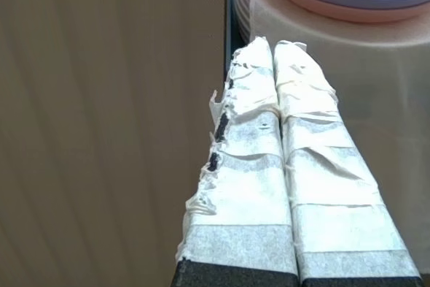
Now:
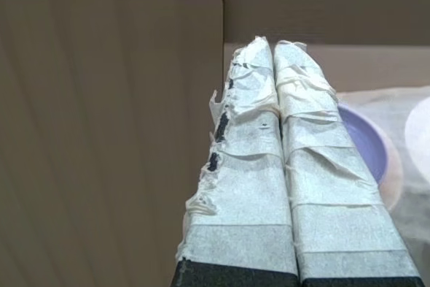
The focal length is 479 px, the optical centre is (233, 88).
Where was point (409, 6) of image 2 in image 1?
out of view
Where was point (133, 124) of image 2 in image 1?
out of view
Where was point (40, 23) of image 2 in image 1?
out of view
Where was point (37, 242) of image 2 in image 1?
out of view
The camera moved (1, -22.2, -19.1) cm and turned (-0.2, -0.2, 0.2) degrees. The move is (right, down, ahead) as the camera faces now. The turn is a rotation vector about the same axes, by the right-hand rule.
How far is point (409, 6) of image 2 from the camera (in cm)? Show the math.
In image 1: out of view, so can't triangulate
Depth ≈ 34.0 cm
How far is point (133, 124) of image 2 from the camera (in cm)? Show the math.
In image 1: out of view, so can't triangulate
Depth ≈ 40.6 cm
